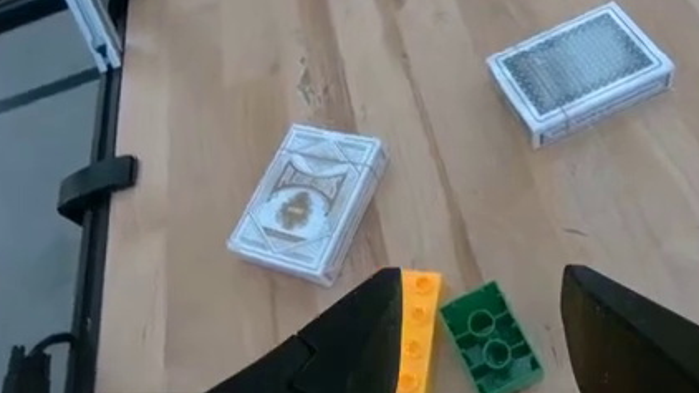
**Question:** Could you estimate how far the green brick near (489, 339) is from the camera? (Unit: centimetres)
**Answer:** 25.1

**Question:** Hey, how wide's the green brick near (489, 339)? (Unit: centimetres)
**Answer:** 3.1

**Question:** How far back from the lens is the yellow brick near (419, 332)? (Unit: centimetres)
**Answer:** 25.8

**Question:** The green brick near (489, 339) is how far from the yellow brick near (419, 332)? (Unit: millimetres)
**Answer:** 34

